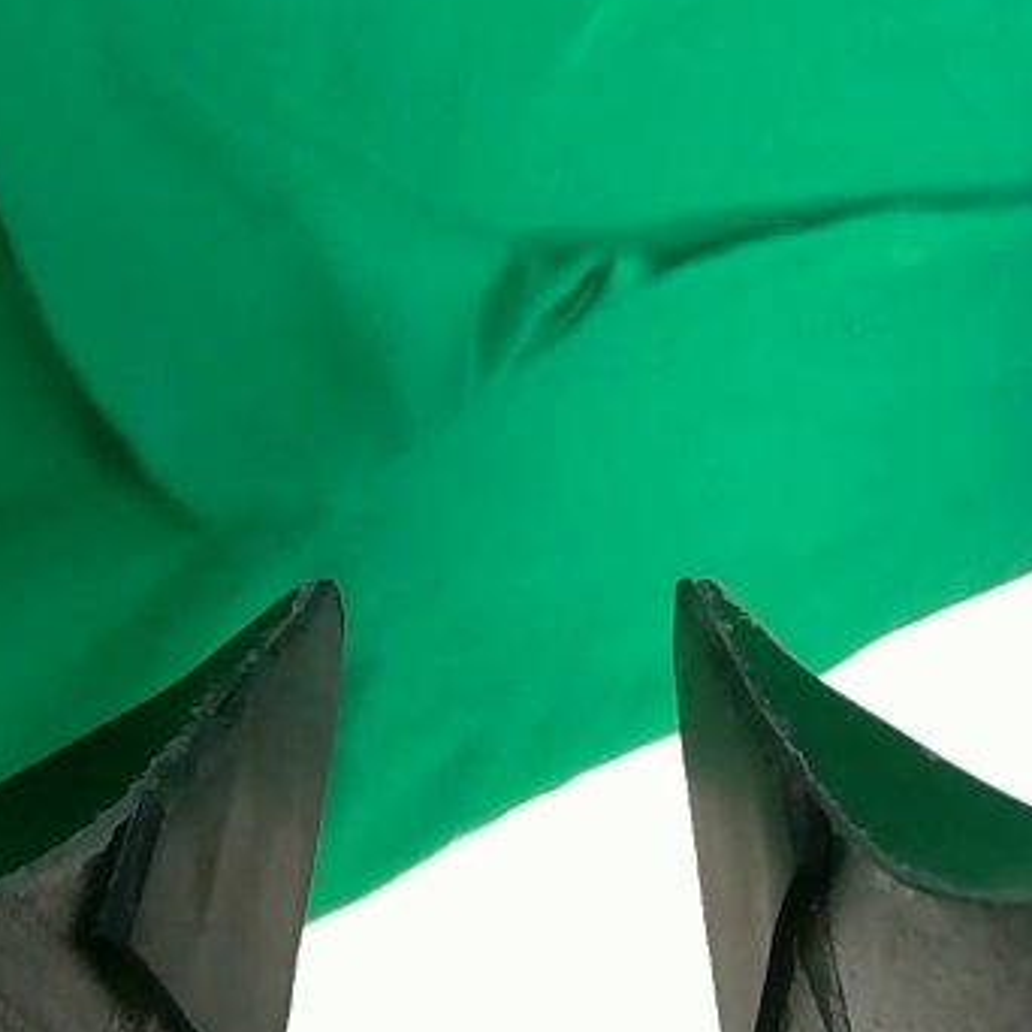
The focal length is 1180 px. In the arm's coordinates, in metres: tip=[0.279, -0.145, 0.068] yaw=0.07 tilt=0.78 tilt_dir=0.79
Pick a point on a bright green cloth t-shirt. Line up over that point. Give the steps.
Bright green cloth t-shirt: at (505, 146)
Going straight down, the gripper lands at: (324, 457)
Offset right in the picture ≈ 0.040 m
Offset up in the picture ≈ 0.044 m
Picture right, in the arm's axes = (cos(yaw), sin(yaw)) = (cos(0.07), sin(0.07)) = (0.998, 0.070)
Picture up, in the arm's axes = (-sin(yaw), cos(yaw)) = (-0.070, 0.998)
Move = offset right × picture right + offset up × picture up = 0.040 × (0.998, 0.070) + 0.044 × (-0.070, 0.998) = (0.037, 0.047) m
Target = tip + move = (0.279, -0.145) + (0.037, 0.047) = (0.316, -0.098) m
Distance to move = √(0.037² + 0.047²) = 0.060 m
Lined up before moving (within 0.02 m)? 0.060 ≥ 0.02, so no
